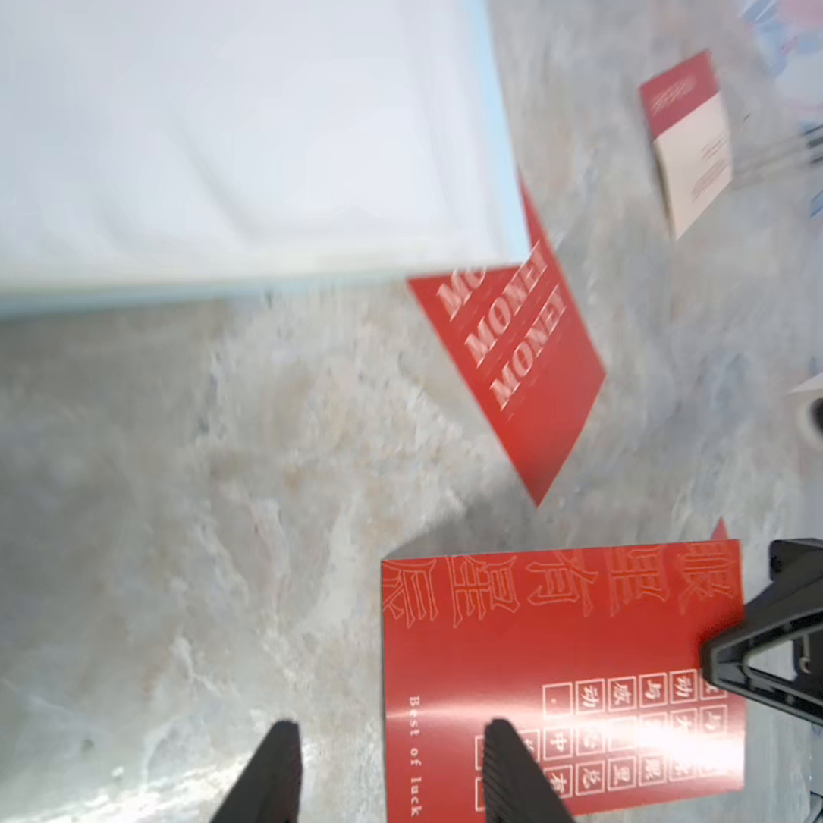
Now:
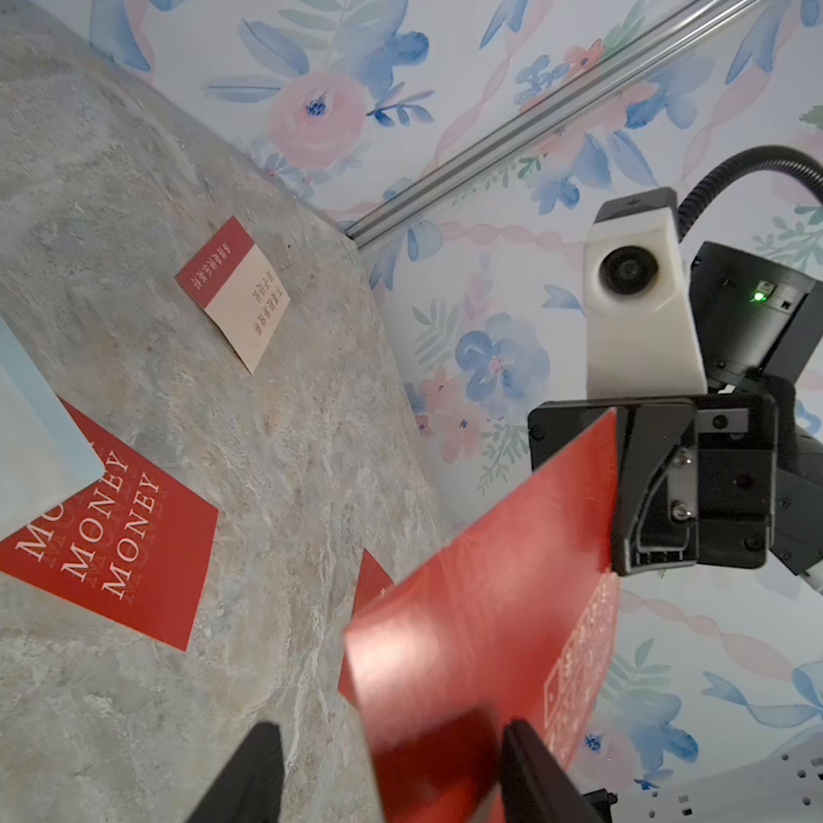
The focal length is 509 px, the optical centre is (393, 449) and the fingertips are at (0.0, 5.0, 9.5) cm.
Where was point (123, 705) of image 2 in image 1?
[473, 523]
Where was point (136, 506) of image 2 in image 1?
[541, 317]
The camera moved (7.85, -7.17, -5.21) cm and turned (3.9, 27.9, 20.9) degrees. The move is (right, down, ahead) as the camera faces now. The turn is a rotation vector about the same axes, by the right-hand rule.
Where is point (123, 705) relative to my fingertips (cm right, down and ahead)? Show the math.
In image 1: (473, 523)
Lens distortion: small, but non-square pixels can throw off triangulation
Depth by eye ≈ 25.3 cm
Right of the camera ≈ -13.4 cm
Down from the camera ≈ 11.9 cm
From the fingertips = (right, down, depth) - fingertips = (-13.4, 11.9, 25.3) - (0.0, 5.0, 9.5) = (-13.4, 6.9, 15.8) cm
Would the fingertips close on that exact spot? no
